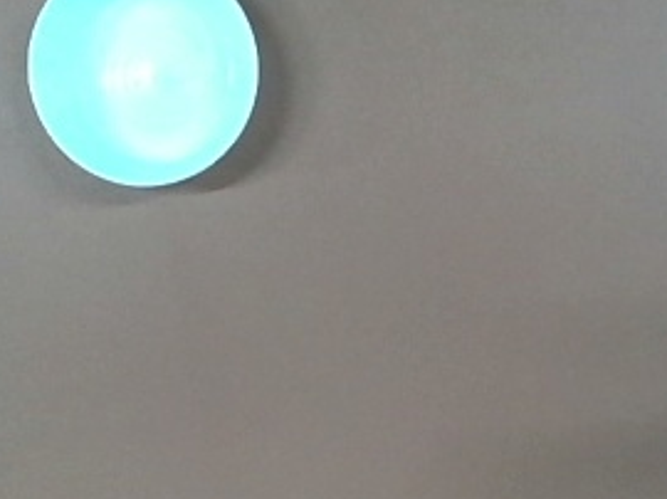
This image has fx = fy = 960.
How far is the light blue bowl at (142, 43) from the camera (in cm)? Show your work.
Physical span ≈ 12.2 cm
Opposite edges: (28, 69), (258, 69)
Span in pixels = 258 - 28 = 230 px
Distance from the camera = focal length × physical span / span in pixels = 960 × 12.2 / 230 = 50.9 cm
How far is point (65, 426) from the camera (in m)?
0.574
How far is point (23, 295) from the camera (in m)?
0.562
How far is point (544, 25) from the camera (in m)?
0.533
